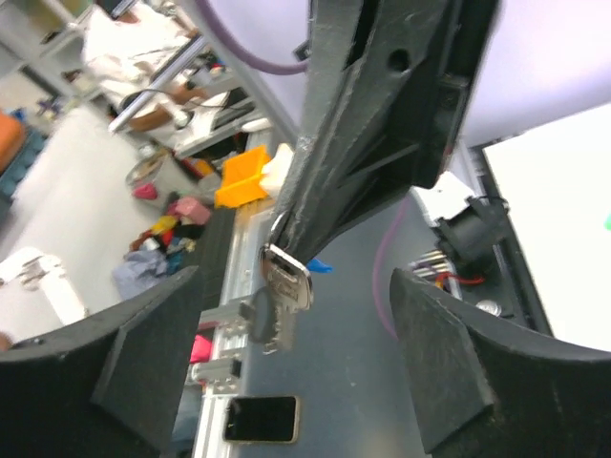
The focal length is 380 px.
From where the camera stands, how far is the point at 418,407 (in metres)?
0.119

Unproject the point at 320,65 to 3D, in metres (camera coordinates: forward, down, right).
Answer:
(0.137, -0.060, 0.006)

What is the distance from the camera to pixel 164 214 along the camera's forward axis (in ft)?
9.003

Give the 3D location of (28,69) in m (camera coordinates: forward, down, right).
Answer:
(2.470, -1.054, -1.830)

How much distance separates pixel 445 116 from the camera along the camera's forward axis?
154 mm

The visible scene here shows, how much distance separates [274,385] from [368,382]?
180mm

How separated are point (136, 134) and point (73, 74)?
537 millimetres

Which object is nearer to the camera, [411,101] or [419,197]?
[411,101]

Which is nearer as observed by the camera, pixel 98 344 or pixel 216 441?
pixel 98 344

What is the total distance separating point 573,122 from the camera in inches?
25.81

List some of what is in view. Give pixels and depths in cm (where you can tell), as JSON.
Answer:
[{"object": "keyring", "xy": [278, 250]}, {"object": "silver key", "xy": [287, 287], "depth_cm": 12.9}]

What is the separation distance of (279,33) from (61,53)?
2.478 metres

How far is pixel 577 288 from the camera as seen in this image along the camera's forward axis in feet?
1.680

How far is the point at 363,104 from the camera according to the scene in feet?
0.428

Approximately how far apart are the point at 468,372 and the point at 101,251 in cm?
259.2

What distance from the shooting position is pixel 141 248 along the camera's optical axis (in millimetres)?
2418

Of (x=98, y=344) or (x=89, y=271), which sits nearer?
(x=98, y=344)

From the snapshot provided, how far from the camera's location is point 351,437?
1.826 feet
